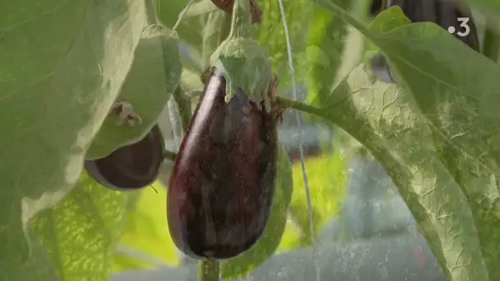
Q: Depth reading at the dark purple eggplant at (223, 176)?
A: About 84.2 cm from the camera.
Q: For the hanging fruit at (130, 163) and the glossy green leaf at (143, 89), how much farther from the camera is the first?
A: By about 13.1 cm.
Q: I'd like the distance from the camera to the spot at pixel (66, 6).
A: About 74.9 cm.
